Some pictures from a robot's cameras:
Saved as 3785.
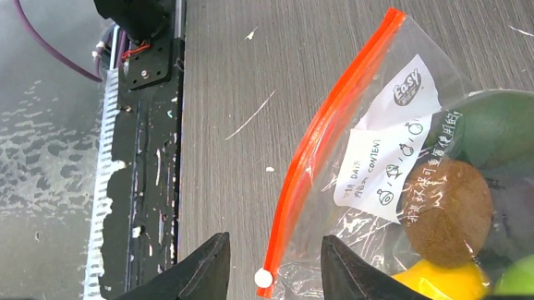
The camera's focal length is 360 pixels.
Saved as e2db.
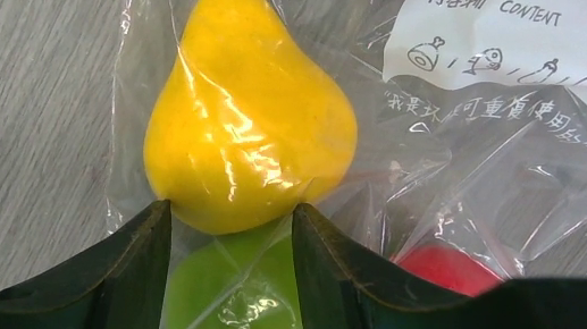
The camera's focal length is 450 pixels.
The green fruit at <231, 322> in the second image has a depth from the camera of 14.9 centimeters.
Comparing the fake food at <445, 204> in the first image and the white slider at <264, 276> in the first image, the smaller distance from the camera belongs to the fake food.
